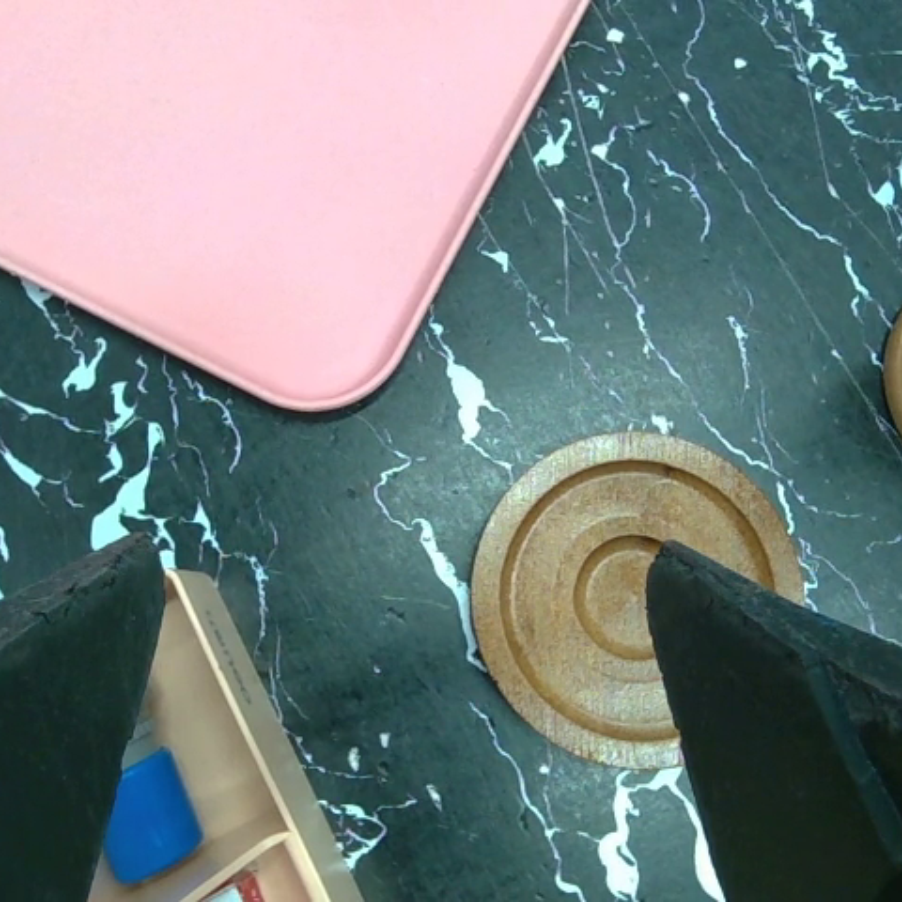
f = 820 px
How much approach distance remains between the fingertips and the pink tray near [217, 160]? Around 19.3 cm
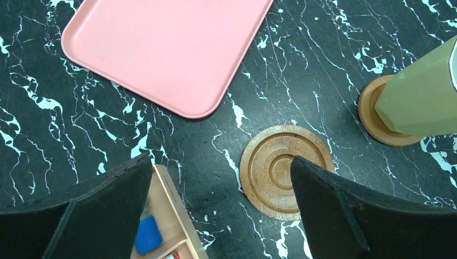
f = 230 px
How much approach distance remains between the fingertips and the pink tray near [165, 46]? Around 19.4 cm
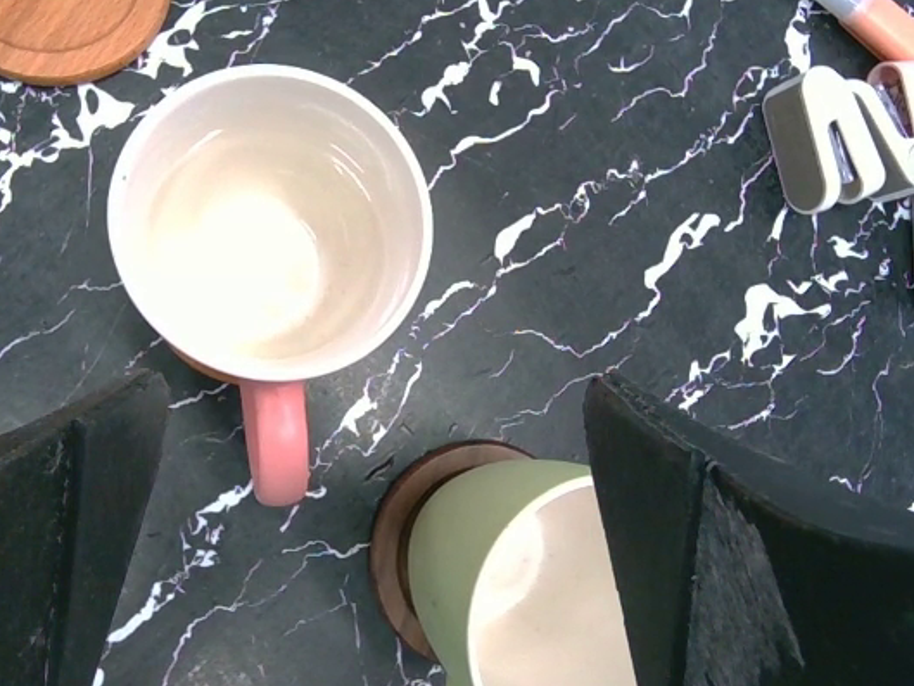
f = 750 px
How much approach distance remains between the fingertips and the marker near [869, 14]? Around 26.2 cm
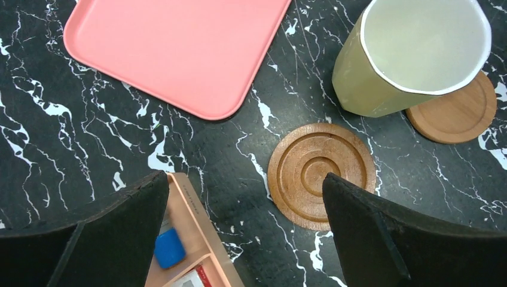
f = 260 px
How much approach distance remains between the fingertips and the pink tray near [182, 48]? Around 18.9 cm
